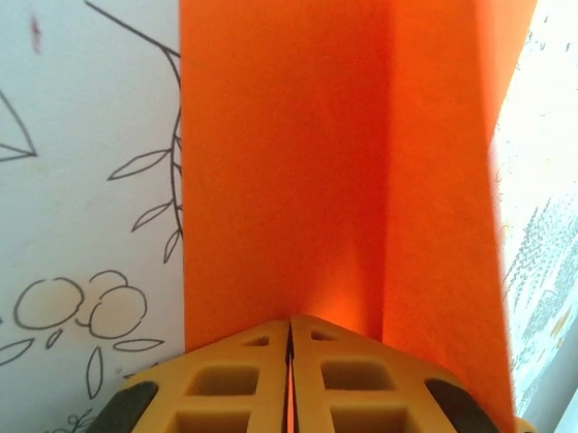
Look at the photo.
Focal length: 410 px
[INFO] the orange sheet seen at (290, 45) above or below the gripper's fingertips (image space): Above.
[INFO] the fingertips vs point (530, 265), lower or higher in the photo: Lower.
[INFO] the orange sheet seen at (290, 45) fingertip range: 6.4 cm.
